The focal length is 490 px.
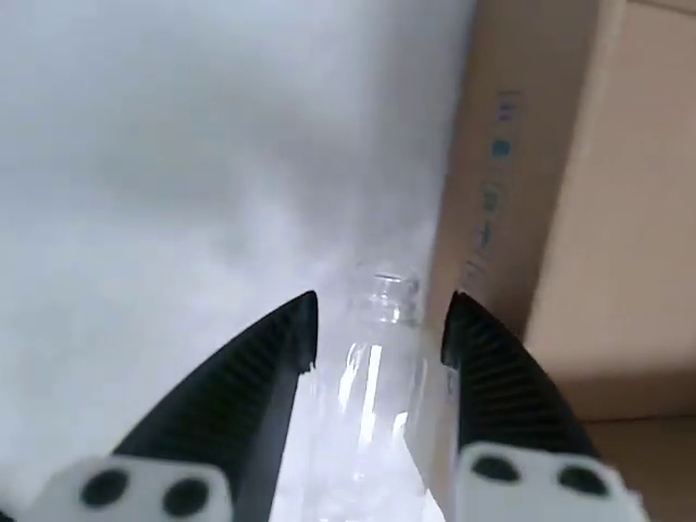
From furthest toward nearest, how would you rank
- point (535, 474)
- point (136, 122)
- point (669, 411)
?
1. point (669, 411)
2. point (136, 122)
3. point (535, 474)

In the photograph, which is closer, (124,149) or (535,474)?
(535,474)

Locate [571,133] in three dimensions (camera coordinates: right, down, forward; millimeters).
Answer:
(49, -29, 113)

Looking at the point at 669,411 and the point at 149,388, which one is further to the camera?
the point at 669,411

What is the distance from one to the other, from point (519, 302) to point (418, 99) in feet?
0.235

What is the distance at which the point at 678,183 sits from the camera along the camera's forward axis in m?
0.190

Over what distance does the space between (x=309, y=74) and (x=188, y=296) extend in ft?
0.263

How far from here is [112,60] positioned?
0.138 meters

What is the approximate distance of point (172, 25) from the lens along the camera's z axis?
137 millimetres

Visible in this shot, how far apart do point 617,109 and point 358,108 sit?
96mm

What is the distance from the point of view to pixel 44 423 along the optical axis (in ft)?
0.522

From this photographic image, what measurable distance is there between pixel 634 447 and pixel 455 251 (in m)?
0.122

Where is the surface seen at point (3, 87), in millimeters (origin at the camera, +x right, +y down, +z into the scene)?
(-98, -48, 135)

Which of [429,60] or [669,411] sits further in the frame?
[669,411]

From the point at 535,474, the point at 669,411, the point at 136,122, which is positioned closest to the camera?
the point at 535,474

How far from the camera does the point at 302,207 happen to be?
15.9cm

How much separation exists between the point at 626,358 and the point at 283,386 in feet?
0.537

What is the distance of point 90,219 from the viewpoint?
14.9 cm

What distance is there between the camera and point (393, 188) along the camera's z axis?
16.4 centimetres

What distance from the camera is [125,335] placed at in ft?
0.521

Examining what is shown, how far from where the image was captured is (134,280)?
0.156m

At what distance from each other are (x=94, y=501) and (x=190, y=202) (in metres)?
0.098

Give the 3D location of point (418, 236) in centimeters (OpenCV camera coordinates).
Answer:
(2.1, -0.9, 17.2)
